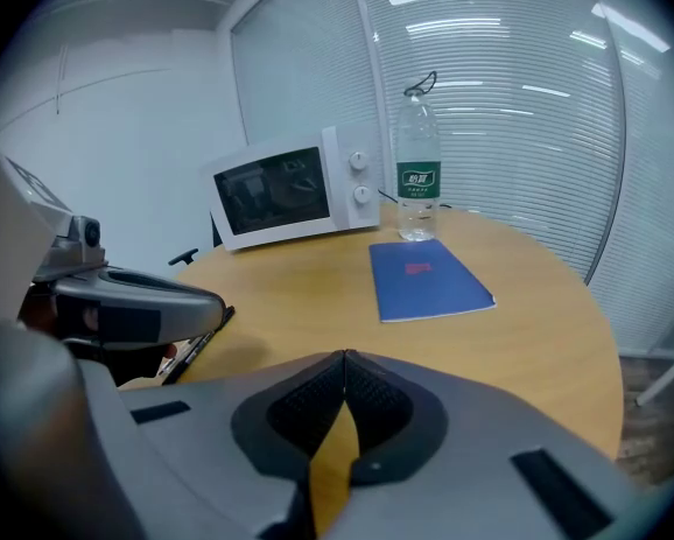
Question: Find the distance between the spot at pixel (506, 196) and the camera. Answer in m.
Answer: 0.500 m from the camera.

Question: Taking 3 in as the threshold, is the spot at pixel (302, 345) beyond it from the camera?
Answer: yes

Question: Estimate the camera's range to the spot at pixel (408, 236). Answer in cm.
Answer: It's 36.4 cm away.

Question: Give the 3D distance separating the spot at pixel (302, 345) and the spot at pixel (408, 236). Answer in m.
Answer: Close to 0.308 m.

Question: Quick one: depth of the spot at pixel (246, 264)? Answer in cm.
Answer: About 40.2 cm from the camera.

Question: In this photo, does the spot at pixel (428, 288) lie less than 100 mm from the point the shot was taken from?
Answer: no

